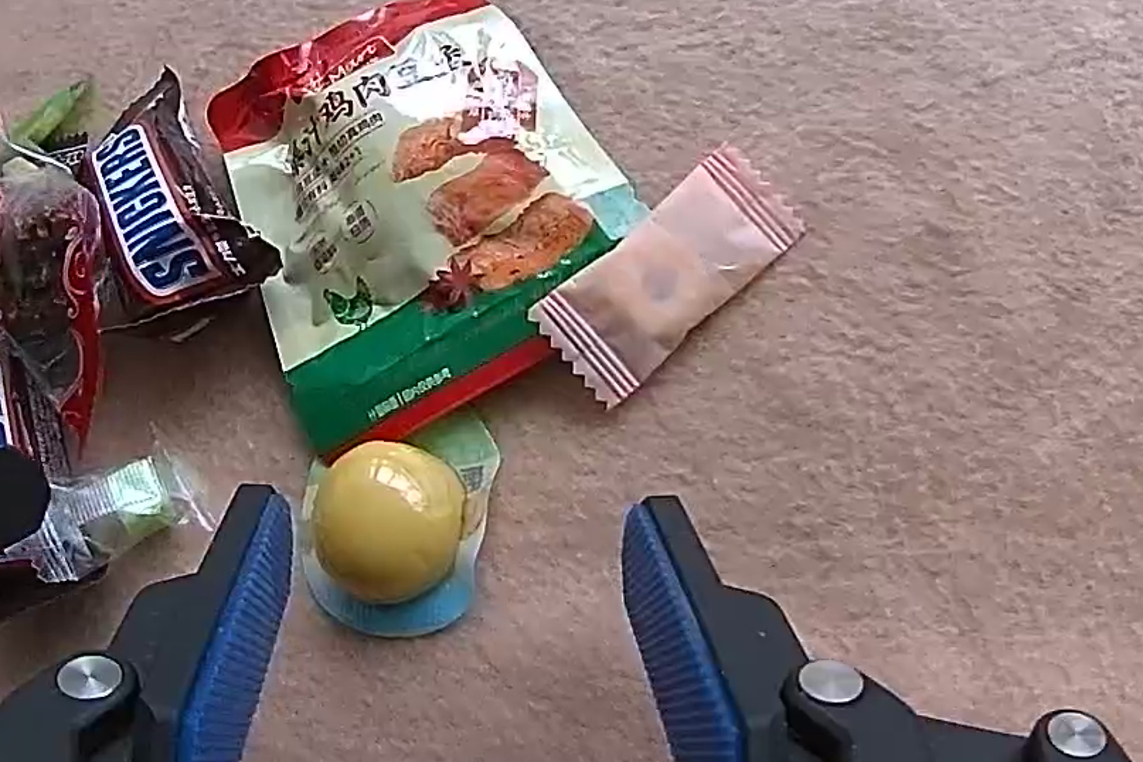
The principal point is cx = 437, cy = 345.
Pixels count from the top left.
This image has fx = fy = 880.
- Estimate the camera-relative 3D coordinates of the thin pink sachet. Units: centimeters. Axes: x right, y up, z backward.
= [3.0, -0.4, -14.7]
